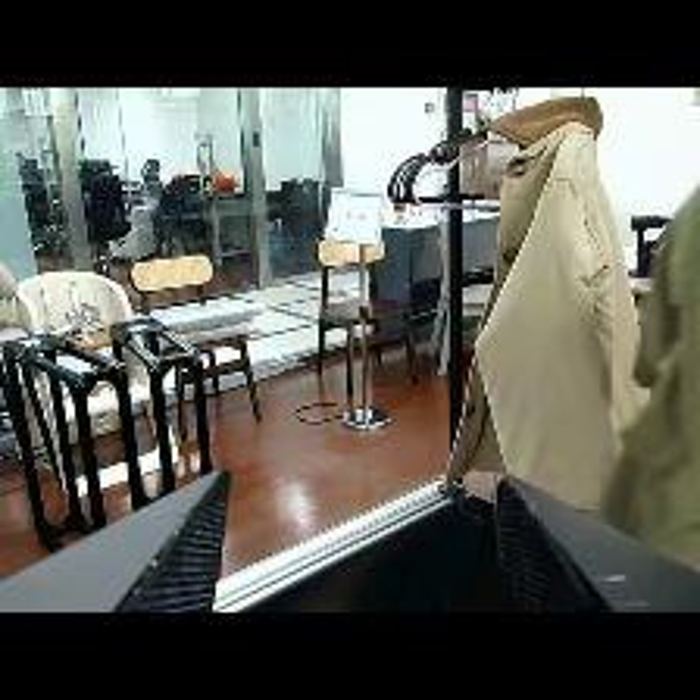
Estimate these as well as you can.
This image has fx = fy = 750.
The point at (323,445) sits two hundred seventy-eight centimetres from the camera.
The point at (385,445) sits two hundred seventy-five centimetres from the camera.
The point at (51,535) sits two hundred eighteen centimetres from the camera.
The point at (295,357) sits three hundred sixty centimetres from the camera.
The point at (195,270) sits two hundred eighty-four centimetres from the camera.
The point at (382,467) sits two hundred fifty-nine centimetres from the camera.
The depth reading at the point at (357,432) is two hundred eighty-eight centimetres.
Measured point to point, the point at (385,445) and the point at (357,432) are sixteen centimetres apart.
